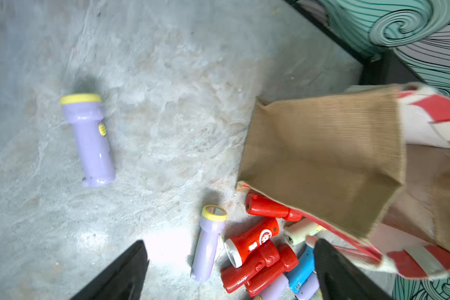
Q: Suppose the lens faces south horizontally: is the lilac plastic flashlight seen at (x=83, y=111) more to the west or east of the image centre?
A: East
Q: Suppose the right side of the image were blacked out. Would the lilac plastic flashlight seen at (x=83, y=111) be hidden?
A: No
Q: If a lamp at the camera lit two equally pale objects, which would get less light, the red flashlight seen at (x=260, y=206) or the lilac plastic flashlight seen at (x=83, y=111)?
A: The red flashlight
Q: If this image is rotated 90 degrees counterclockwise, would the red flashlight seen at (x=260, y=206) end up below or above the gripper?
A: Above
